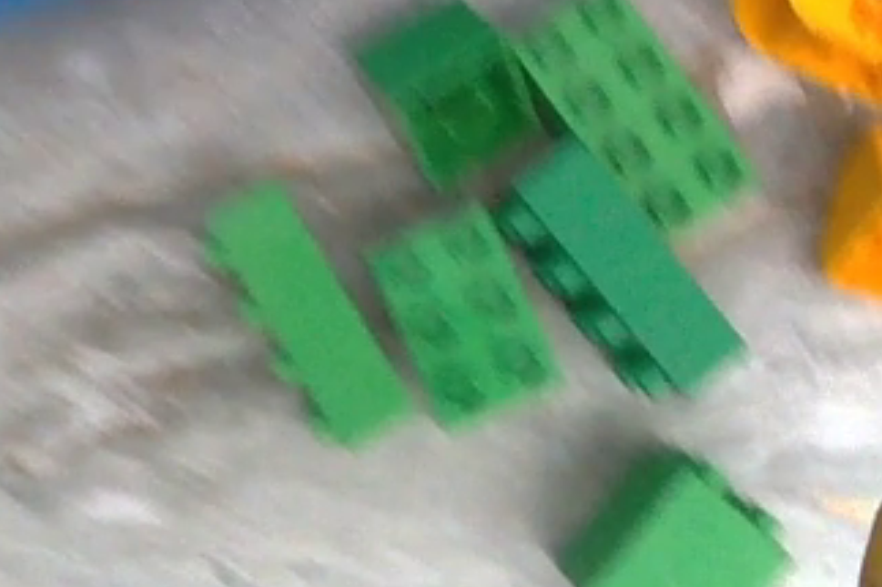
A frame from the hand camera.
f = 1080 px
If the photo were a map with north at the top, would the green brick at (465, 320) be north of the green lego at (678, 561)? Yes.
If you read the image row by row starting at the top edge, which of the green brick at (465, 320) or the green lego at (678, 561) comes up first? The green brick.
If the image is given a quarter turn counterclockwise, would the green lego at (678, 561) end up below or above the green brick at (465, 320)? Above.
If the green lego at (678, 561) were turned to face away from the green brick at (465, 320), which way would it face in the image, right or left? Right.
